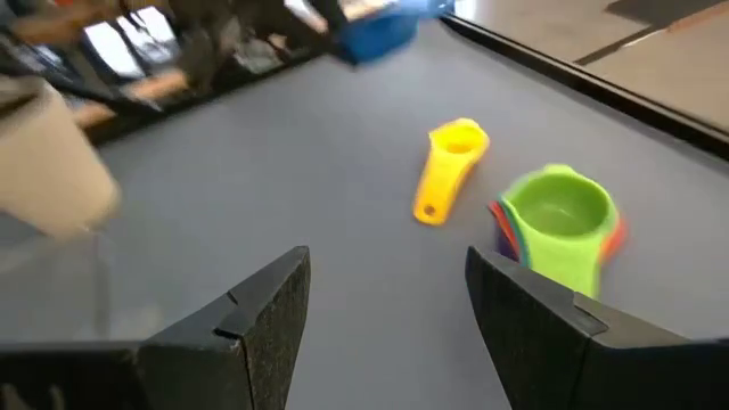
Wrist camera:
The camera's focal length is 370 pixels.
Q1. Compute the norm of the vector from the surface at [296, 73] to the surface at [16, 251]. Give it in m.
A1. around 0.472 m

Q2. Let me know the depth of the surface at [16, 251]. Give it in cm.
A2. around 46.3 cm

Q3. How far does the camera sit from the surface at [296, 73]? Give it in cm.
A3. around 65.2 cm

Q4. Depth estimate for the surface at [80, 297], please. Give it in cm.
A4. around 39.0 cm

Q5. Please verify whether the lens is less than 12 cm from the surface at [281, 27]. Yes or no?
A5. no

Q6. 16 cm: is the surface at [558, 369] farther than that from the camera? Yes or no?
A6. no

